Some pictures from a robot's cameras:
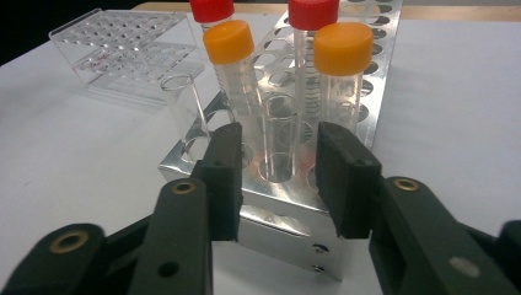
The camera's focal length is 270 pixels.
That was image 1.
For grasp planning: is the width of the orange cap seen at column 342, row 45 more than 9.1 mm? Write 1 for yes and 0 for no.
1
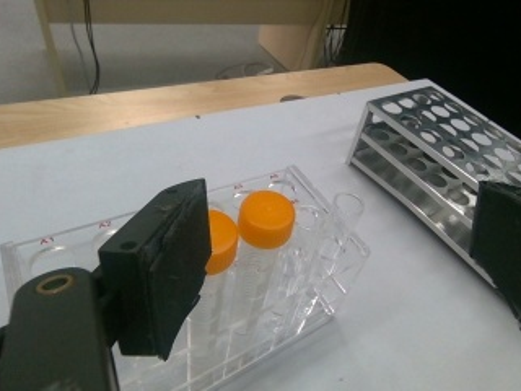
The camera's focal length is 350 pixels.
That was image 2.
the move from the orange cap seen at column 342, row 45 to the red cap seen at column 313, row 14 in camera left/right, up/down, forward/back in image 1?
left: 6 mm, up: 19 mm and forward: 17 mm
